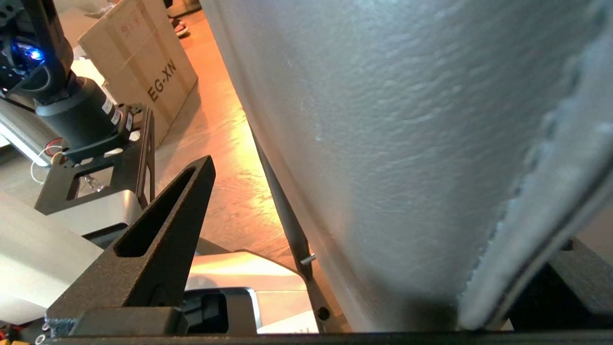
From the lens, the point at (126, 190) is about 0.399 m away.
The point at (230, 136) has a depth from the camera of 1.246 m.
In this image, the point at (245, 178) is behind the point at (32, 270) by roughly 0.845 m.
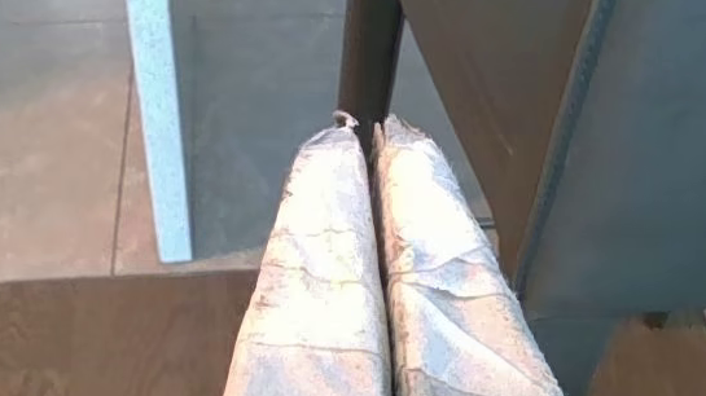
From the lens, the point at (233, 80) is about 1.359 m away.
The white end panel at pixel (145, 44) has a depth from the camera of 0.829 m.
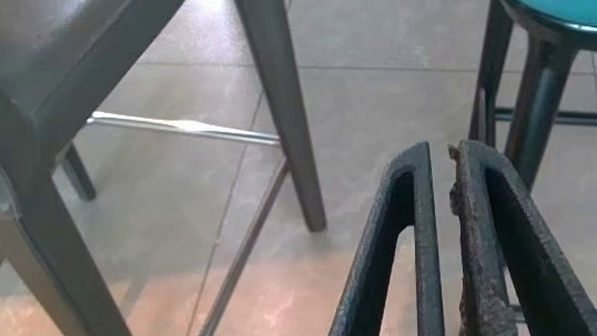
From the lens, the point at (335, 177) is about 1.170 m away.
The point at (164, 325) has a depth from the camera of 1.032 m.
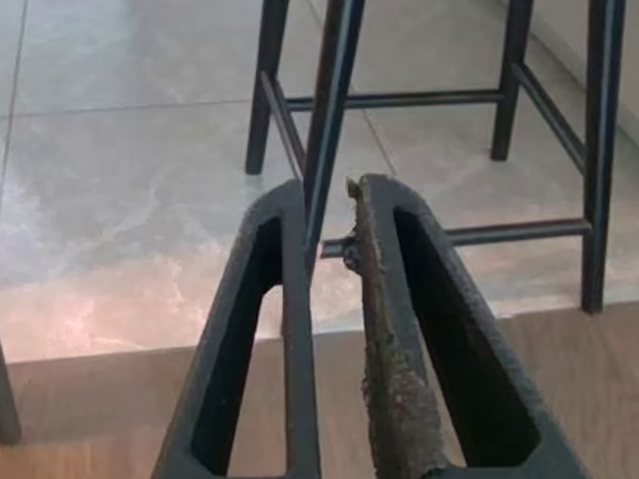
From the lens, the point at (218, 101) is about 1.584 m away.
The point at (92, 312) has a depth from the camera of 1.142 m.
